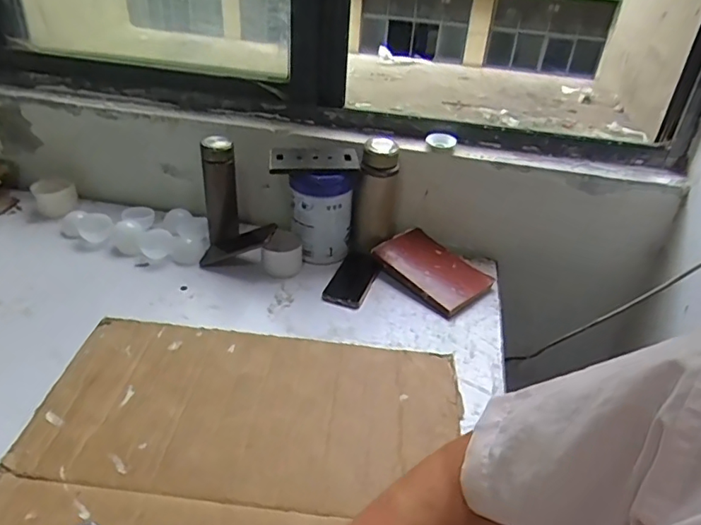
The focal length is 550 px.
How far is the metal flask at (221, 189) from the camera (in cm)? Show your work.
Endpoints: (216, 135), (225, 240)
Actual size ≈ 21.4 cm
Size in the image = √((225 - 216)² + (240 - 135)²) = 105 px
Depth = focal length · actual size / size in the image = 550 · 21.4 / 105 = 112.1 cm
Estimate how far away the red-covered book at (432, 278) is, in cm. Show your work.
Endpoints: (384, 241), (475, 301)
Actual size ≈ 21.8 cm
Size in the image = √((475 - 384)² + (301 - 241)²) = 109 px
Depth = focal length · actual size / size in the image = 550 · 21.8 / 109 = 110.0 cm
